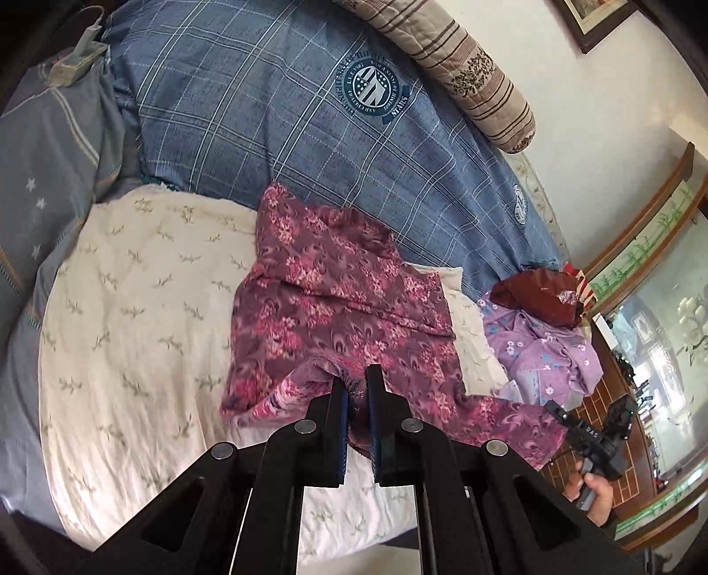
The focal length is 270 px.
At what distance from the camera does the floral garment at (336,309) appear? Give it in centimeters. A rough figure will do. -> 33 cm
Which lies at the greater depth: pixel (456,461) or pixel (363,395)? -> pixel (363,395)
checking depth order, pixel (305,355) or pixel (323,450) nearer the camera? -> pixel (323,450)
Determine the distance from the floral garment at (336,309) to pixel (456,461). Give it in centimeters. A rough figure will do. -> 27 cm
Could you check if pixel (356,386) is closer to the camera than 7 cm? Answer yes or no. -> no
depth of pixel (178,302)
Give it in centimeters. A rough figure will do. -> 21 cm
If I'm looking through this camera, how far away is pixel (409,302)? Give it in centimeters. A rough figure will do. -> 43 cm
Measure the straight-line distance from pixel (178,302) to pixel (305,355). Give it in centimeters. A rough figure will do. -> 13 cm
